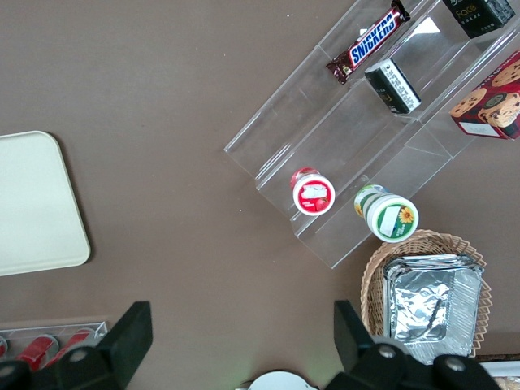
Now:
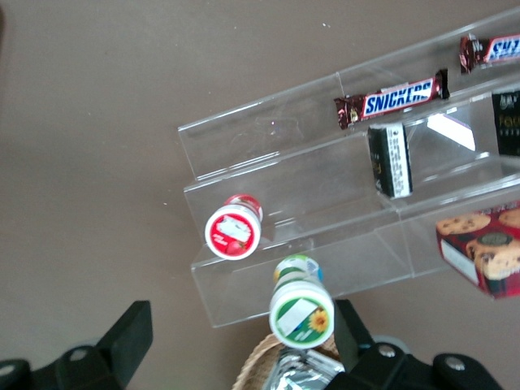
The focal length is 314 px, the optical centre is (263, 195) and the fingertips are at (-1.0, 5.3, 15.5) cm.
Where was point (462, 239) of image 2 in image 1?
[473, 112]
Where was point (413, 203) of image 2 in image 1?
[426, 108]
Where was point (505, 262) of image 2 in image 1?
[509, 110]
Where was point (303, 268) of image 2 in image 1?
[374, 192]
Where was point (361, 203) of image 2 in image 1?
[387, 129]
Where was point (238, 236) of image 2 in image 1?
[319, 195]
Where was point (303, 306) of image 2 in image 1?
[391, 211]
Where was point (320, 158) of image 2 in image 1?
[341, 114]
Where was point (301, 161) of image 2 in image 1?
[328, 123]
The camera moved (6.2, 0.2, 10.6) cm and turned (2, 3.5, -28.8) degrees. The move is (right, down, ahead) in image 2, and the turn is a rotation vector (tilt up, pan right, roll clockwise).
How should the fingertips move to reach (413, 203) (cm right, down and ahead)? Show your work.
Match in image 1: (426, 108)
Lens distortion: small
Without the rotation = (426, 108) rotated by (-2, -3.5, 28.8) degrees = (420, 203)
Parallax in x = 420 - 413 = 7 px, too small to triangulate
Estimated depth ~ 32.6 cm
Right of the camera = (x - centre x) * depth / focal length = (413 - 263) * 32.6 / 314 = 15.6 cm
Down from the camera = (y - centre y) * depth / focal length = (203 - 195) * 32.6 / 314 = 0.8 cm
From the fingertips = (right, down, depth) - fingertips = (15.6, 0.8, 32.6) - (-1.0, 5.3, 15.5) = (16.6, -4.5, 17.1) cm
Between the fingers? no
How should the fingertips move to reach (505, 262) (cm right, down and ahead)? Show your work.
Match in image 1: (509, 110)
Lens distortion: small
Without the rotation = (509, 110) rotated by (-2, -3.5, 28.8) degrees = (487, 243)
Parallax in y = 243 - 262 = -19 px
Pixels from centre = 243 - 195 = 48 px
Depth = (focal length * move down - pixels from centre * move ahead) / parallax = (314 * 0.2 - 48 * 10.6) / (-19) = (62.8 - 508.8) / (-19) = -446 / (-19) = 23.5 cm
Right of the camera ~ 18.3 cm
Down from the camera ~ 5.1 cm
From the fingertips = (right, down, depth) - fingertips = (18.3, 5.1, 23.5) - (-1.0, 5.3, 15.5) = (19.3, -0.2, 8.0) cm
Between the fingers? no
